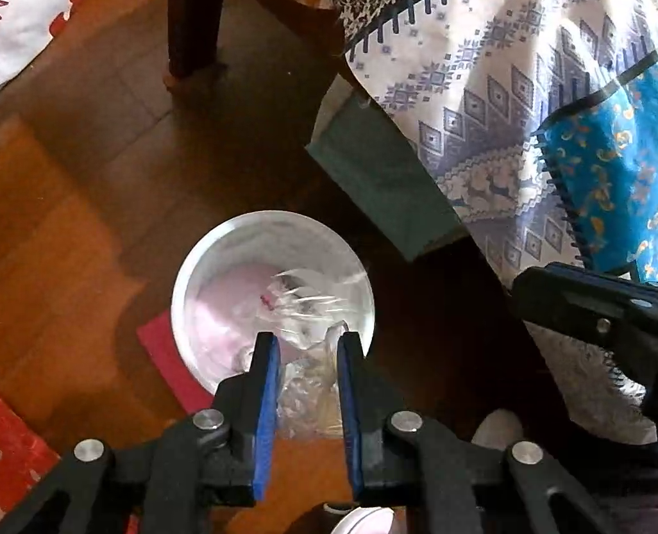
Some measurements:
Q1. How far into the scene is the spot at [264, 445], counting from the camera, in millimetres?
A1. around 77 mm

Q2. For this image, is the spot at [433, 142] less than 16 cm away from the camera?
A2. no

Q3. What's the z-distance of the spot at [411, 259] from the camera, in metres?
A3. around 0.593 m

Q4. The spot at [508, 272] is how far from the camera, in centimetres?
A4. around 27.6 cm

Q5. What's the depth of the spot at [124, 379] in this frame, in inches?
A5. around 17.9 in

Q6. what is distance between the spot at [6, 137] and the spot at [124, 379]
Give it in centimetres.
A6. around 41.2 cm

